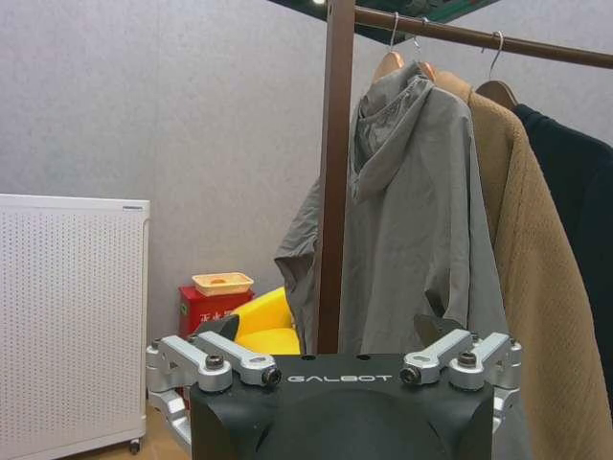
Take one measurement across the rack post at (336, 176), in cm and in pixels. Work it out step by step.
True size ≈ 3.8 cm
Endpoints: (320, 176), (346, 177)
Size in pixels = √((346 - 320)² + (177 - 176)²) = 26 px
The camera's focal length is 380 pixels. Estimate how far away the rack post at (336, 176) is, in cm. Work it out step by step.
Depth = focal length × true size / size in pixels = 380 × 3.8 / 26 = 55.5 cm
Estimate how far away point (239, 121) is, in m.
2.057
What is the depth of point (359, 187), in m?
0.557
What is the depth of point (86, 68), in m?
1.668
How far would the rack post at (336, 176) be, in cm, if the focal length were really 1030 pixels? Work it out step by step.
Depth = focal length × true size / size in pixels = 1030 × 3.8 / 26 = 150.5 cm
